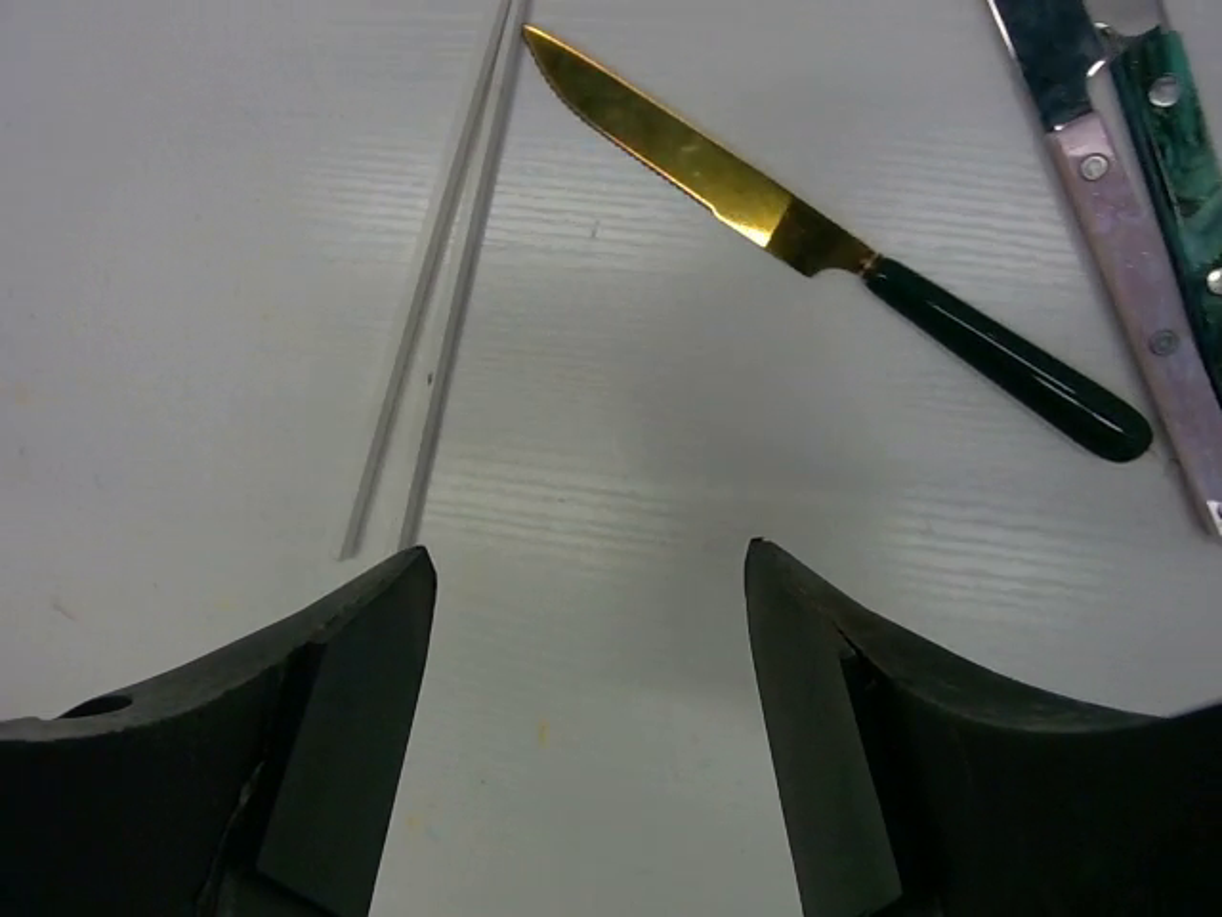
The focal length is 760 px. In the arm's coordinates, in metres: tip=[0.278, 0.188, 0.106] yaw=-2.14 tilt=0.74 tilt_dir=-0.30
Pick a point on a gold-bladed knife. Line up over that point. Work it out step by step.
Gold-bladed knife: pixel (745, 199)
Going straight down, the gripper lands at: (664, 483)
Offset right in the picture ≈ 0.023 m
Offset up in the picture ≈ 0.080 m
Picture right, in the arm's axes = (cos(yaw), sin(yaw)) = (cos(-2.14), sin(-2.14)) = (-0.539, -0.842)
Picture up, in the arm's axes = (-sin(yaw), cos(yaw)) = (0.842, -0.539)
Move = offset right · picture right + offset up · picture up = 0.023 · (-0.539, -0.842) + 0.080 · (0.842, -0.539) = (0.055, -0.062) m
Goal = tip + move = (0.278, 0.188) + (0.055, -0.062) = (0.333, 0.126) m
Length of the move = √(0.055² + (-0.062)²) = 0.083 m
Lined up before the move (within 0.02 m)? 0.083 ≥ 0.02, so no
